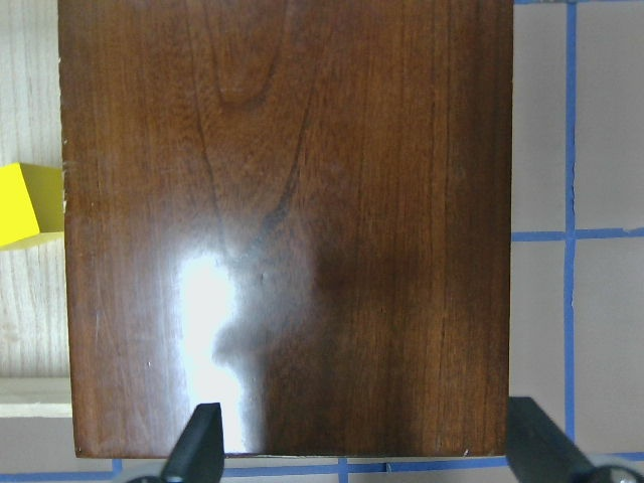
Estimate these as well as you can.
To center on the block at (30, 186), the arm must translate left.
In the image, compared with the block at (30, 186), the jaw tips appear lower.
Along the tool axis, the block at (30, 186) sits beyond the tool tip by 16.1 cm.
